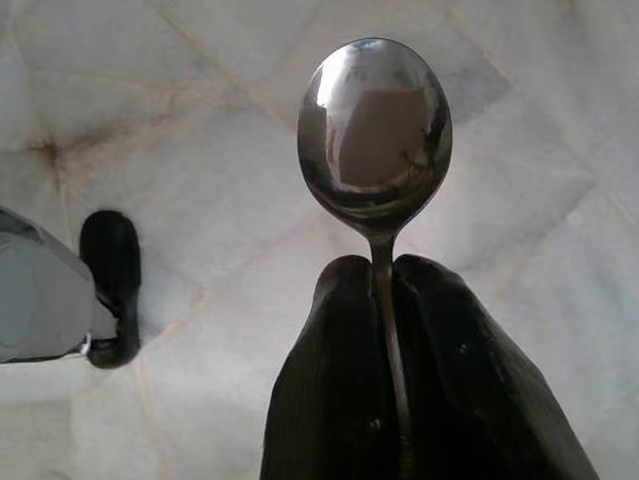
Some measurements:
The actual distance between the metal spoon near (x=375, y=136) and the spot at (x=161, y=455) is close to 66 cm.
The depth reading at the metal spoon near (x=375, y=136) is 10 cm.
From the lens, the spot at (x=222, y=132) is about 63 cm away.
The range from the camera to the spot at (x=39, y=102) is 61 cm.
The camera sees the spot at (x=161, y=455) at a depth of 65 cm.
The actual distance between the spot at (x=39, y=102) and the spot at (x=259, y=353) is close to 43 cm.
